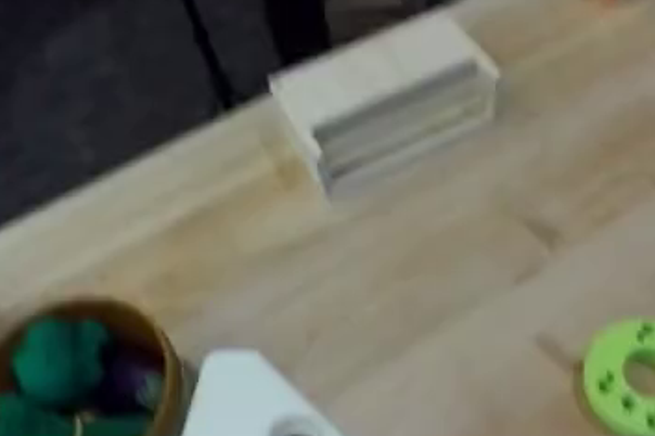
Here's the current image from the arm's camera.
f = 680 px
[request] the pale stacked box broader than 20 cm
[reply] no
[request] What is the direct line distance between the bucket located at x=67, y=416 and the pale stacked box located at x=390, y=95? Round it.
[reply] approx. 36 cm
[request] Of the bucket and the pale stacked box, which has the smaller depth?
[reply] the bucket
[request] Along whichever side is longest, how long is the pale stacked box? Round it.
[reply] approx. 19 cm
